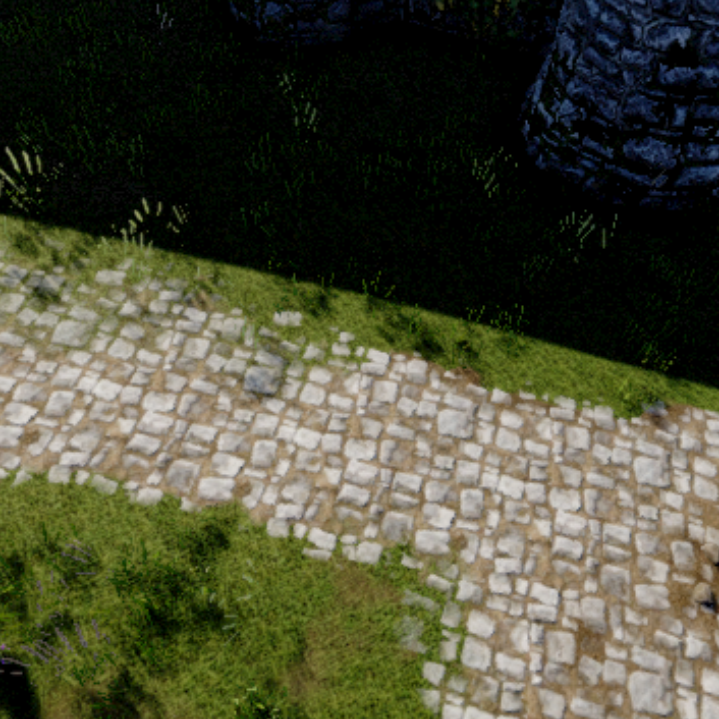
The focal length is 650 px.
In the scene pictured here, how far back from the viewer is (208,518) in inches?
315

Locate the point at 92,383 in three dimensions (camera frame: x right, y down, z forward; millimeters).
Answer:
(-3538, 327, 9196)

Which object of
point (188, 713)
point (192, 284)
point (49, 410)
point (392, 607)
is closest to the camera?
point (188, 713)

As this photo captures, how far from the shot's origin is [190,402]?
9.09 meters

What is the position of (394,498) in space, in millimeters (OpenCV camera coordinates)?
(476, 1767, 8333)

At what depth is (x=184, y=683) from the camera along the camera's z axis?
7.17m

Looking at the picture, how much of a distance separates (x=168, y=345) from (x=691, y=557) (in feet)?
25.0

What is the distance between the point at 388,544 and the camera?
8012 millimetres

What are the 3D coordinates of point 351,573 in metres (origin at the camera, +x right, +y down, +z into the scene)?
(-0.06, 2.54, 7.82)

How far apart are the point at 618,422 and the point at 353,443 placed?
3791mm

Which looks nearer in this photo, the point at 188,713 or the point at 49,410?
the point at 188,713

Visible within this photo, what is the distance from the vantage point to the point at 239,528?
8.09 metres

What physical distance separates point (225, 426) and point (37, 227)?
4755 millimetres

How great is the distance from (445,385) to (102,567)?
4.82 metres

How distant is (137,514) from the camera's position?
8190 millimetres

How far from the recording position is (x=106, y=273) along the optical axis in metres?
10.3

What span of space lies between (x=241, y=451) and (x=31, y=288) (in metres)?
4.19

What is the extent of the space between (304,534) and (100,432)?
117 inches

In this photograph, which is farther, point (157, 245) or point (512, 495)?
point (157, 245)

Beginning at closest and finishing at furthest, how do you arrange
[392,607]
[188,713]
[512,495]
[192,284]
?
[188,713] → [392,607] → [512,495] → [192,284]

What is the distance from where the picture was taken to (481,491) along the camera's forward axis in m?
8.40

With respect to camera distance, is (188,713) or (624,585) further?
(624,585)

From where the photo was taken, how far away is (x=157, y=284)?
10204 millimetres
